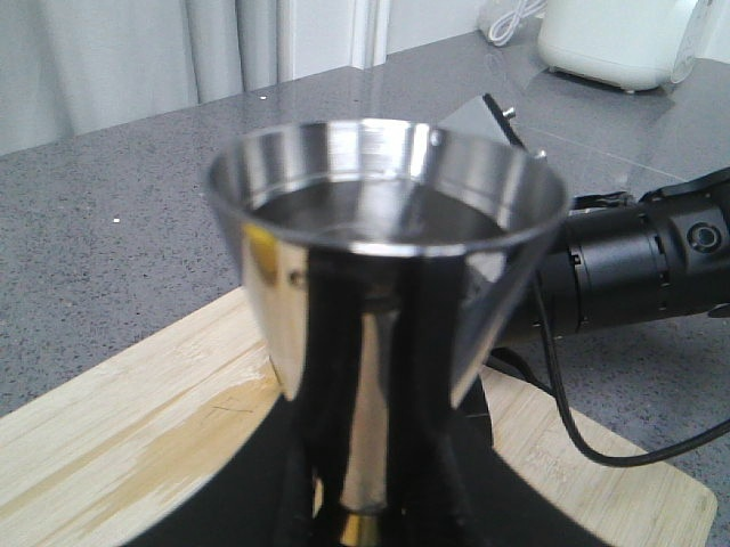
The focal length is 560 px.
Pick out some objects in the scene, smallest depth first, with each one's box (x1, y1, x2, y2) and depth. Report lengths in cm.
1. wooden cutting board: [0, 289, 716, 547]; 26.2 cm
2. white rice cooker: [538, 0, 713, 91]; 75.6 cm

